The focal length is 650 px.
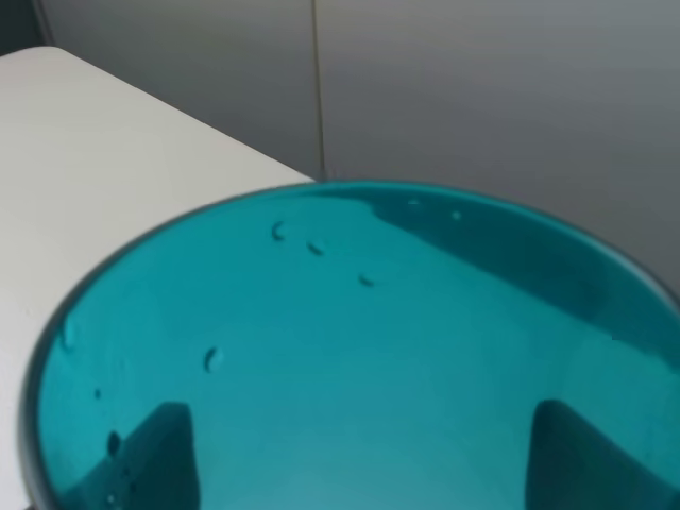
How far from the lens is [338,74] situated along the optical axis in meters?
0.494

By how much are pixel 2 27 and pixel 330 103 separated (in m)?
0.362

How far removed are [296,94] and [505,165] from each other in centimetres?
18.1

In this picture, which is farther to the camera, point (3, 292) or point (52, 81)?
point (52, 81)

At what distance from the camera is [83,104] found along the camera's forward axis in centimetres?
47.6

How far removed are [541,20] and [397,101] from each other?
12.1cm

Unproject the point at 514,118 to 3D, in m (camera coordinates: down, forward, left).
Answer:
(-0.092, 0.432, -0.114)

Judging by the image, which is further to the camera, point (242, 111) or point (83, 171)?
point (242, 111)

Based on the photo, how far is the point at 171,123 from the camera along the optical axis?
450mm

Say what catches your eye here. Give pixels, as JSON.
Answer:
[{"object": "teal cup", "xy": [351, 351]}]

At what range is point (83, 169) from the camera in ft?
1.363

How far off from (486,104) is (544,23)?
6.5 centimetres

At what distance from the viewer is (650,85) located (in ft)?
1.226

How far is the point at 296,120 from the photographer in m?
0.547

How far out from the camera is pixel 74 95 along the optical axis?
0.488 m

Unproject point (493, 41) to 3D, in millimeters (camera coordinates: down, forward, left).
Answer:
(-135, 411, -95)

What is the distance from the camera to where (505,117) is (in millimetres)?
435
